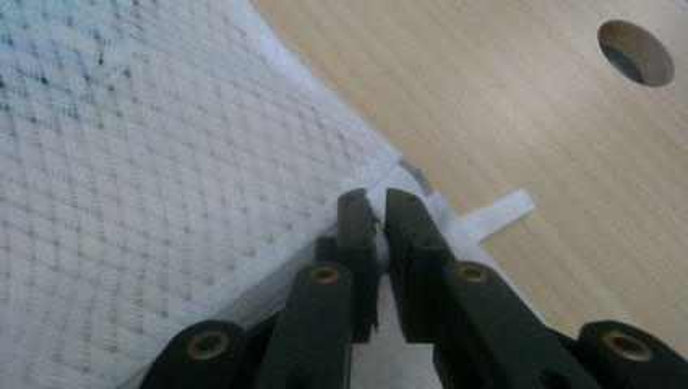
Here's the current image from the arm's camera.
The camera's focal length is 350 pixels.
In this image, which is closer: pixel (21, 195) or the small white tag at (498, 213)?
I'd say pixel (21, 195).
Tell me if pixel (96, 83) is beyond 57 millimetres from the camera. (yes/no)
yes
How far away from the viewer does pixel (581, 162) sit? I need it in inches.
The camera is 6.5 inches from pixel (581, 162).
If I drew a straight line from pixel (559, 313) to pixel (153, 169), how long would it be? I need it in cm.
About 16.1 centimetres.
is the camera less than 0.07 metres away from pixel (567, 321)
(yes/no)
no
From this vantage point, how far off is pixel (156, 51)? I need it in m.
The depth is 0.134 metres.
